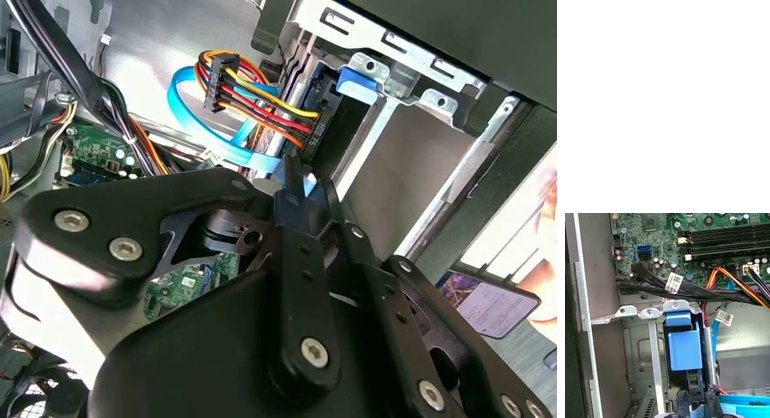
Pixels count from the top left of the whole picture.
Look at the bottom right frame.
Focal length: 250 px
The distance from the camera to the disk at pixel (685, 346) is 0.161 m.
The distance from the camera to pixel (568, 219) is 0.154 m.
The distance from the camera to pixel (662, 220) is 0.299 m.
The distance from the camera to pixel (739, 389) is 0.326 m.
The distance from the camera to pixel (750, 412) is 0.156 m.
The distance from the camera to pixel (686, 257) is 0.283 m.
